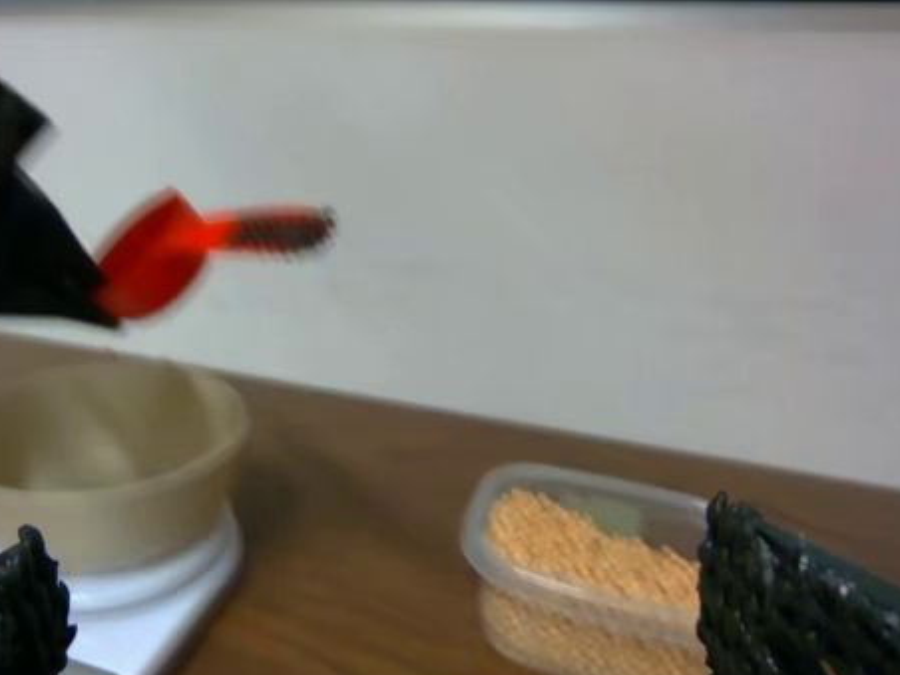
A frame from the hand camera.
Depth-wise, along the approach, the bowl at pixel (92, 452) lies in front of the fingers by 30 cm.
The arm's lateral step to align the jaws with the small white digital scale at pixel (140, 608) is 12 cm left.
From the viewpoint of this photo, the small white digital scale is 34 cm away.
